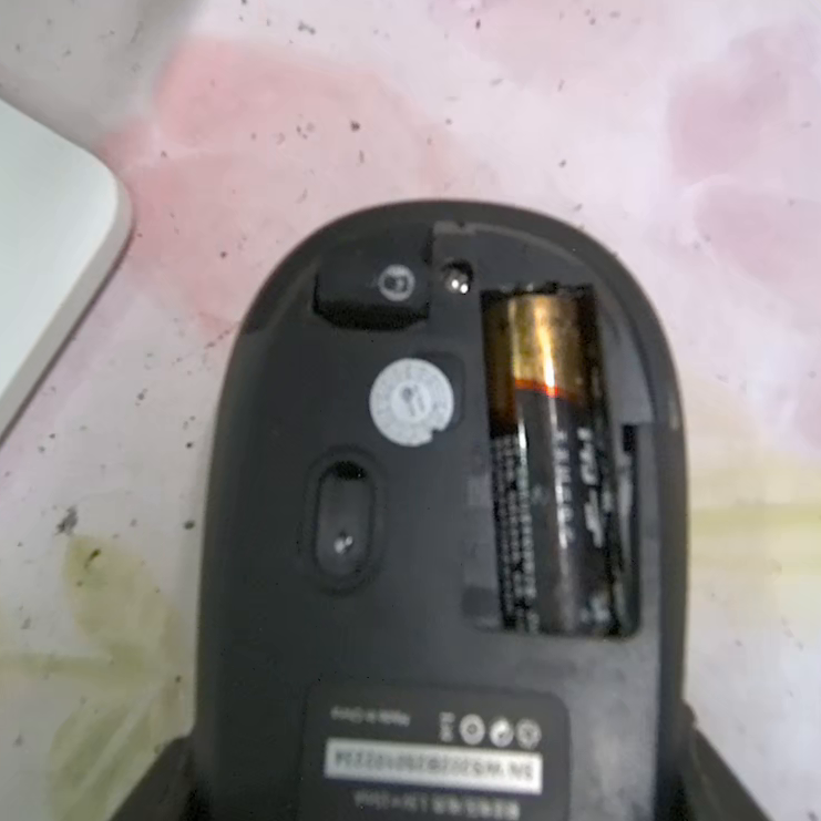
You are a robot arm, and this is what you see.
Q1. Could you tell me whether the battery would fit into a gap 1 in wide? True or false?
A1. True.

